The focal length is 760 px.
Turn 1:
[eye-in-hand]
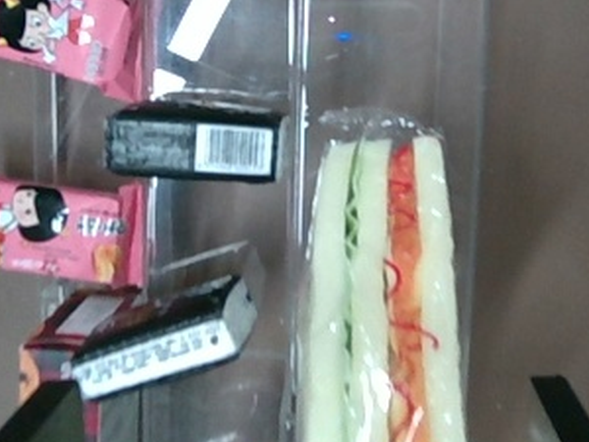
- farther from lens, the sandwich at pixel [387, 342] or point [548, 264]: point [548, 264]
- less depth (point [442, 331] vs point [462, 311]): point [442, 331]
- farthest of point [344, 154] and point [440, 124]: point [440, 124]
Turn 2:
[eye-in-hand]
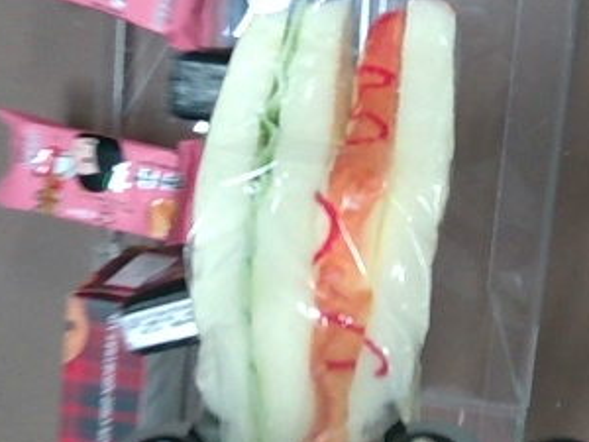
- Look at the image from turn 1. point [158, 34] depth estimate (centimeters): 42.0
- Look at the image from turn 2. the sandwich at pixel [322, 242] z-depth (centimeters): 13.3
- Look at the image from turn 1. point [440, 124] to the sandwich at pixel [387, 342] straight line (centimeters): 22.4
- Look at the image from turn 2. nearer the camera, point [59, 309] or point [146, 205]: point [146, 205]
